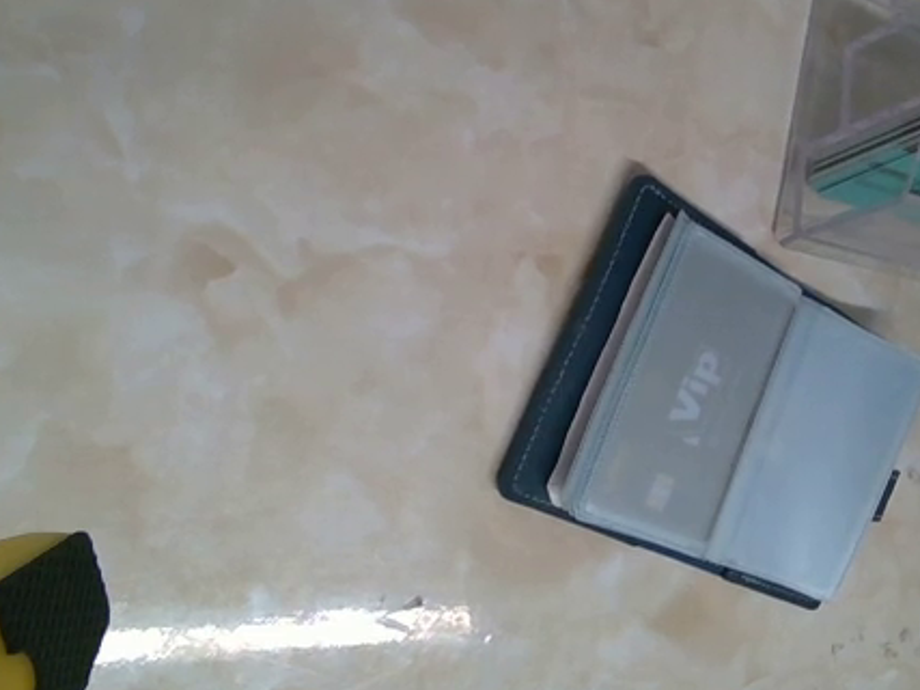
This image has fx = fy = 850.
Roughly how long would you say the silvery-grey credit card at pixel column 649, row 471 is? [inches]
3.8
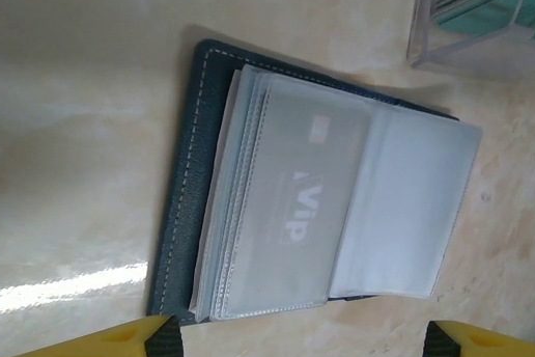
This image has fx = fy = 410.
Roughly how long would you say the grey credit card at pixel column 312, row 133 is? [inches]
3.7
